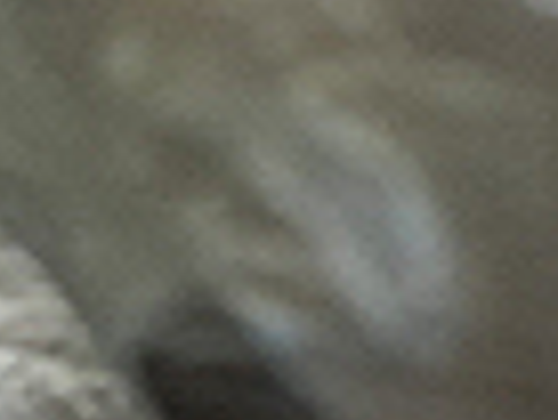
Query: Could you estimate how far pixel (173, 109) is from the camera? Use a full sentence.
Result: In camera coordinates, pixel (173, 109) has a depth of 125 mm.
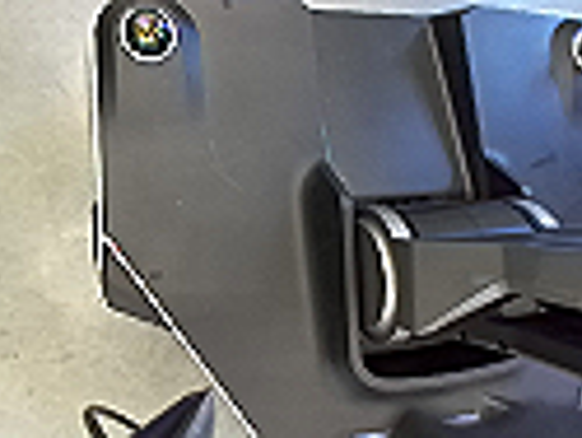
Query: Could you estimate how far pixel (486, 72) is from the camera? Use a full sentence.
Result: In camera coordinates, pixel (486, 72) has a depth of 514 mm.
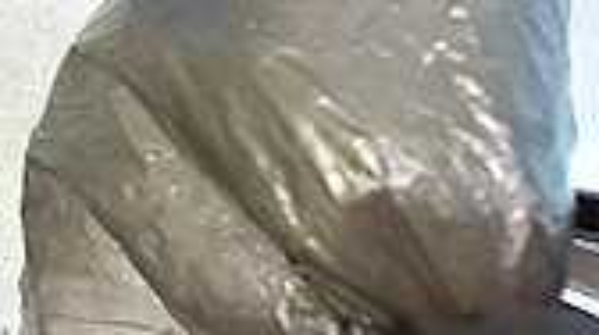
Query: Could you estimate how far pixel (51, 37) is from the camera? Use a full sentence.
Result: In camera coordinates, pixel (51, 37) has a depth of 610 mm.
